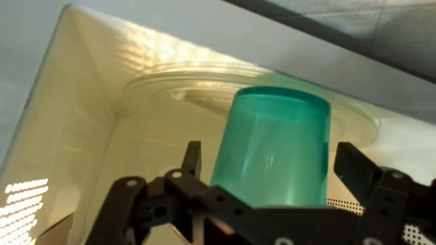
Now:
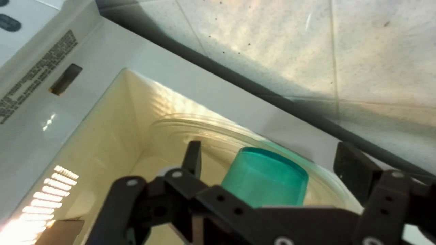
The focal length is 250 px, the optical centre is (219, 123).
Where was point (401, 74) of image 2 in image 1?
out of view
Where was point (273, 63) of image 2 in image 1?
out of view
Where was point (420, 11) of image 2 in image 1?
out of view
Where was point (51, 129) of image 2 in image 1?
out of view
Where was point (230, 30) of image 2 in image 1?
out of view
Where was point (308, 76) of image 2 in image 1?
out of view
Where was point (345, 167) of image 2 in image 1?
on the gripper
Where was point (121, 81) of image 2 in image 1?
[68, 29]
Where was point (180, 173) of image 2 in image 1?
on the gripper
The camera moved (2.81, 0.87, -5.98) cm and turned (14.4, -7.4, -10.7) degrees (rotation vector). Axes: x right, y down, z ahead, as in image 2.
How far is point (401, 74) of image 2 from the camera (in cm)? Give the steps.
Same point in image 1: out of view, so can't triangulate
Depth by eye ≈ 16.1 cm
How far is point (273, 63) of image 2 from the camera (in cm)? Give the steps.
Same point in image 1: out of view, so can't triangulate
Depth by eye ≈ 19.9 cm
